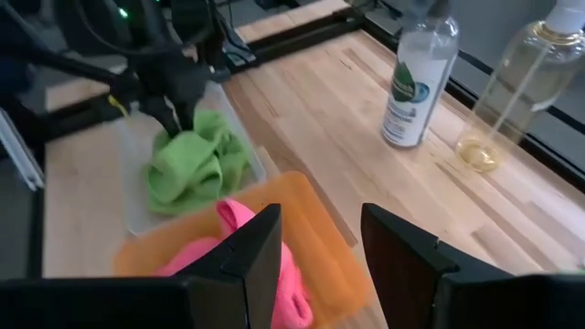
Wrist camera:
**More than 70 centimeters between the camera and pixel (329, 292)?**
nope

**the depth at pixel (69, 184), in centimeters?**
about 50.8 centimeters

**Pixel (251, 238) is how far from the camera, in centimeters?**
about 7.4 centimeters

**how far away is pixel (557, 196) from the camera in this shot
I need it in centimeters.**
about 42.4 centimeters

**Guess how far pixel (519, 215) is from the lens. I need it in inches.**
about 16.2 inches

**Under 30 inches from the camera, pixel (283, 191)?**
yep

